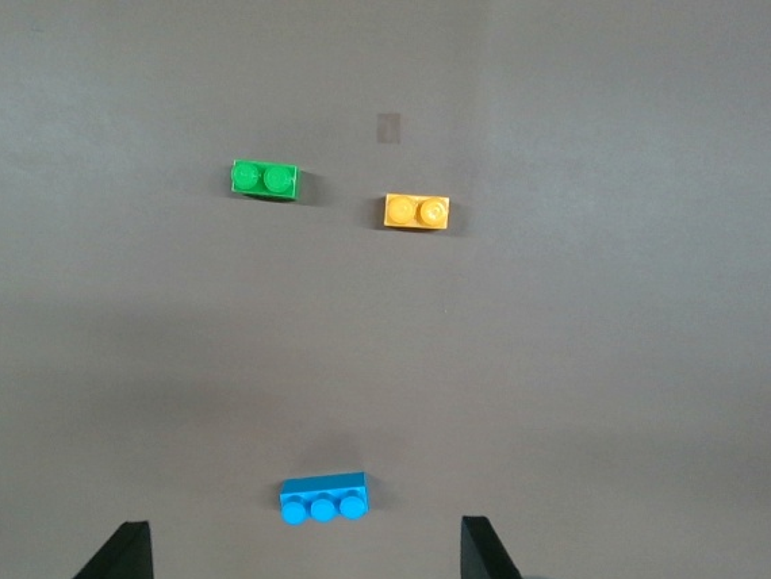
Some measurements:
Input: What length does the green brick have?
Output: It's about 6.4cm long.
Input: Is the block seen at (318, 497) small enough across to fit a 10cm opening? Answer yes or no.
Output: yes
Input: Where along the depth axis is the green brick, counting from the camera?
Output: The green brick sits about 50.6cm away.
Input: What's the minimum gripper opening that fits around the green brick?
Output: My estimate is 3.2cm.
